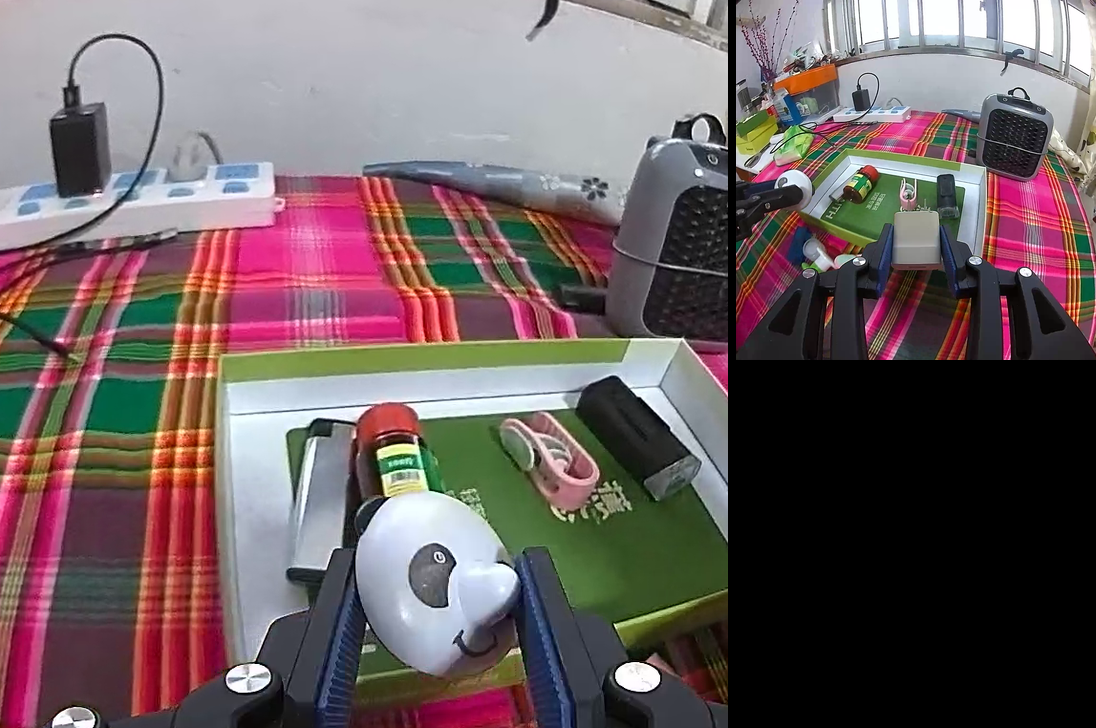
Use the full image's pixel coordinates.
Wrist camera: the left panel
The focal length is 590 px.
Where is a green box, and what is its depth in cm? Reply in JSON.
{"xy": [247, 471], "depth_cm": 23.7}
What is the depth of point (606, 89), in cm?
62.2
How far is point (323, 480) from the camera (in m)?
0.225
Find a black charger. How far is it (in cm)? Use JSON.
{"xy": [80, 150], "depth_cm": 33.8}
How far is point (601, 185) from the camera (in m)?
0.470
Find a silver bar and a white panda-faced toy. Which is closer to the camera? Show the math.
Silver bar: pixel (315, 499), depth: about 21.9 cm
White panda-faced toy: pixel (431, 591), depth: about 10.7 cm
Comparison: 10.7 < 21.9
Answer: white panda-faced toy
